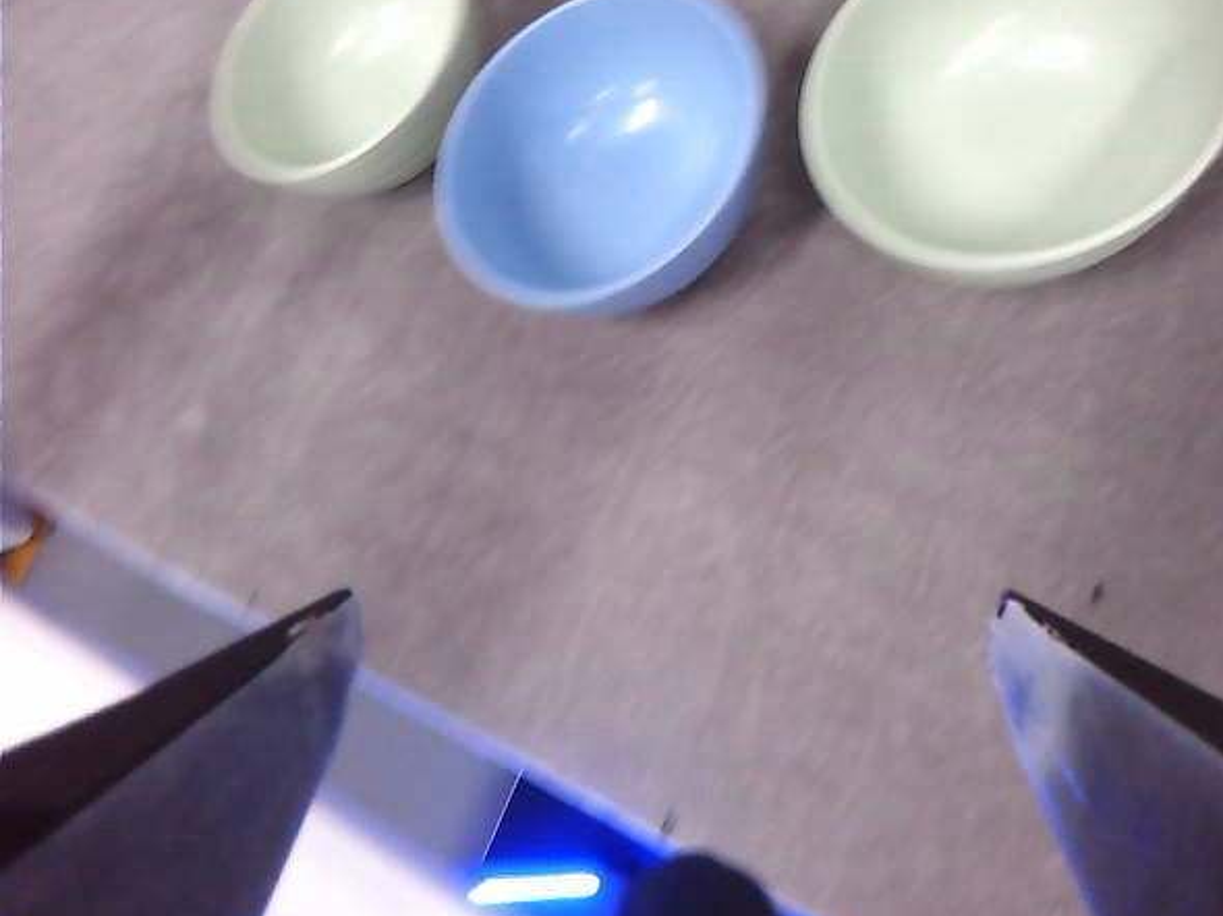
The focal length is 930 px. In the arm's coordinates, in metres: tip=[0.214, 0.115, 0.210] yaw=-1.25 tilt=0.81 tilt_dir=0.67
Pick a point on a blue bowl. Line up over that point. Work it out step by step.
Blue bowl: at (598, 141)
Spot straight below the gripper: (874, 726)
Offset right in the picture ~ -0.103 m
Offset up in the picture ~ 0.249 m
Picture right, in the arm's axes = (cos(yaw), sin(yaw)) = (cos(-1.25), sin(-1.25)) = (0.315, -0.949)
Picture up, in the arm's axes = (-sin(yaw), cos(yaw)) = (0.949, 0.315)
Move = offset right * picture right + offset up * picture up = -0.103 * (0.315, -0.949) + 0.249 * (0.949, 0.315) = (0.204, 0.176) m
New position = tip + move = (0.214, 0.115) + (0.204, 0.176) = (0.418, 0.291) m
Length of the move = sqrt(0.204**2 + 0.176**2) = 0.269 m
Already lined up (within 0.02 m)? 0.269 >= 0.02, so no
